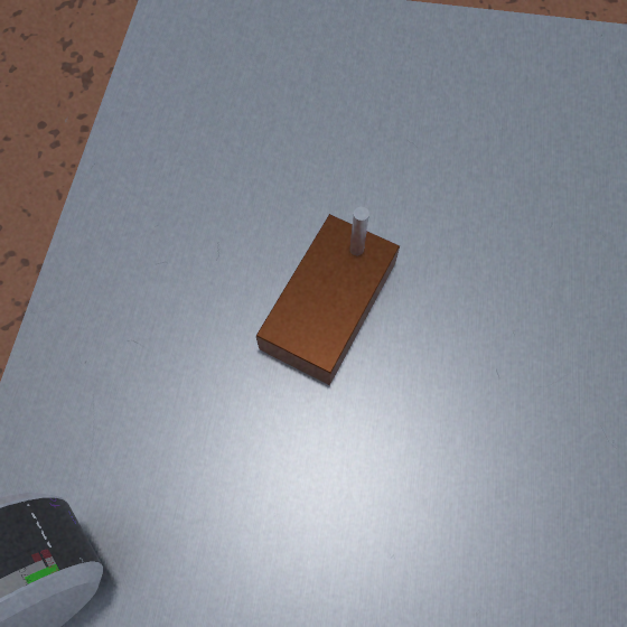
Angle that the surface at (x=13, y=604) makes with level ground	56°
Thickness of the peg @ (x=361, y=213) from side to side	6 millimeters
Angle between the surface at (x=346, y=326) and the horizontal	1°
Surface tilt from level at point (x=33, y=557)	55°
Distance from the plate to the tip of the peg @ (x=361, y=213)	30 millimeters
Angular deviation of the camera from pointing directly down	23°
